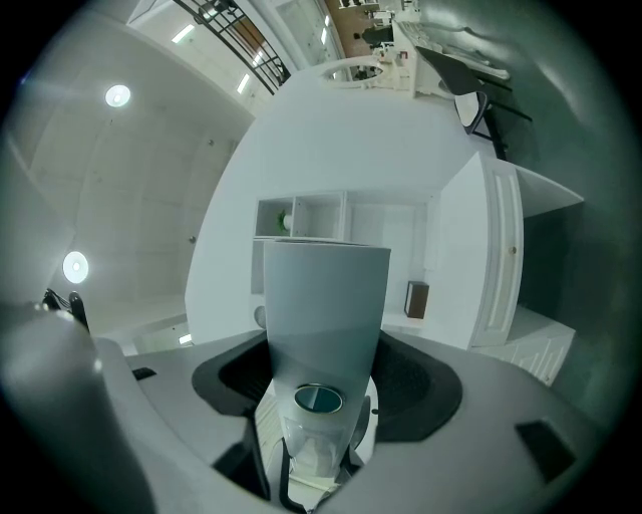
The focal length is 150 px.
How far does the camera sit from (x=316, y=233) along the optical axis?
112.9 centimetres

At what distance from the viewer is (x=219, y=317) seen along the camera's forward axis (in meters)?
1.573

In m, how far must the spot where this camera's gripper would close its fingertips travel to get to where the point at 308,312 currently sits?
0.015

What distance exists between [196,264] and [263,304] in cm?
154.6

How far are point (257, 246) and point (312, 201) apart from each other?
20.21 inches

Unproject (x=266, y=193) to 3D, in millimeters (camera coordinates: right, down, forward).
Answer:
(-515, -592, 1306)

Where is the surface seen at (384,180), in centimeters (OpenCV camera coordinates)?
(44.2, -53.7, 95.2)

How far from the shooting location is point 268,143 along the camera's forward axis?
1320 millimetres

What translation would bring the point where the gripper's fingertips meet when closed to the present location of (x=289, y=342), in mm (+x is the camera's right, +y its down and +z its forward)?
(-22, 24, 17)

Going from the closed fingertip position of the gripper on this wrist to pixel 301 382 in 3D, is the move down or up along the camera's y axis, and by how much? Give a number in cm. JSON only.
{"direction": "down", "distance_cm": 7.3}

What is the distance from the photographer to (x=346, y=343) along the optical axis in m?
0.119

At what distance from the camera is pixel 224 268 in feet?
4.944

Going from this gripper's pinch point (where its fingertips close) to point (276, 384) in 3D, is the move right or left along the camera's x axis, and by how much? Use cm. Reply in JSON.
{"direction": "left", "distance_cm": 4.1}

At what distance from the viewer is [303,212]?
1034 mm

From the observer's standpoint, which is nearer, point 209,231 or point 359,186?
point 359,186

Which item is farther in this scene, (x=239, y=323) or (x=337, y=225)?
(x=239, y=323)

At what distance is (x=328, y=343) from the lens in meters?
0.120

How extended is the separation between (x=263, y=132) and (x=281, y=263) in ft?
6.468

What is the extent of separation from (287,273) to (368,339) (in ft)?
0.295

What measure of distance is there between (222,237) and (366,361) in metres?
1.845

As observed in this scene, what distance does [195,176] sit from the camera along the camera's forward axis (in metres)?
3.669

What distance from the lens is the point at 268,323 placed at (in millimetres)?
124

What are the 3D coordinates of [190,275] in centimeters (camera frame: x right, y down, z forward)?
(-193.7, 27.7, 181.4)

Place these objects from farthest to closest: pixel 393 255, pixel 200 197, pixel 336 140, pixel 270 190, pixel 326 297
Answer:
pixel 200 197 → pixel 270 190 → pixel 336 140 → pixel 393 255 → pixel 326 297

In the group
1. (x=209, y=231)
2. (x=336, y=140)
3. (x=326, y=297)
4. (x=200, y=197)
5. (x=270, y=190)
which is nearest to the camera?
(x=326, y=297)

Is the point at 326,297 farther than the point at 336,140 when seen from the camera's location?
No

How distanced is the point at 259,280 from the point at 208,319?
1.363 metres
